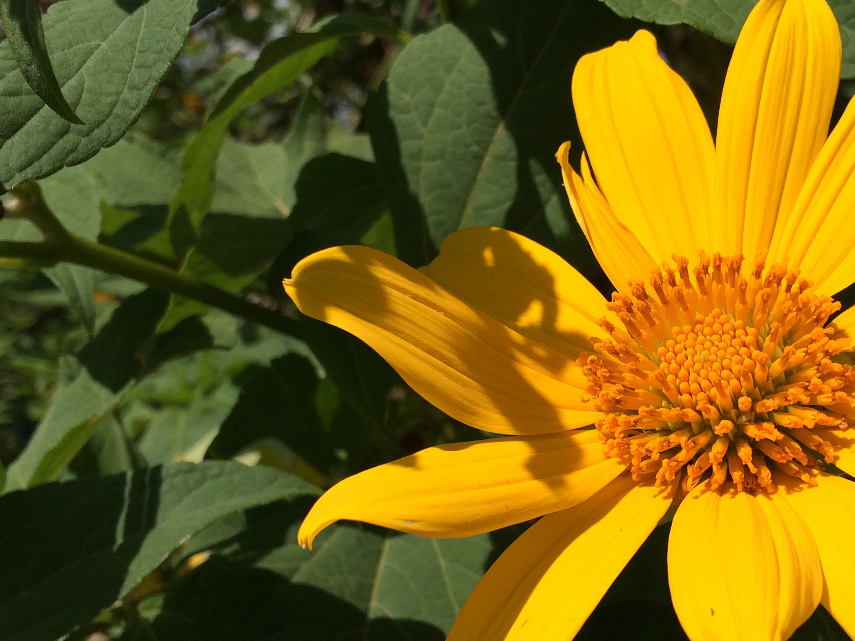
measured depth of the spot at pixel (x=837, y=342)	15.9 centimetres
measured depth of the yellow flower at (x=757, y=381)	16.1 centimetres
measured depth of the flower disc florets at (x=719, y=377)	16.1 centimetres
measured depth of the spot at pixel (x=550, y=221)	17.6 centimetres
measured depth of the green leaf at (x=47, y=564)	16.7 centimetres
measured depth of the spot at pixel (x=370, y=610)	16.6 centimetres
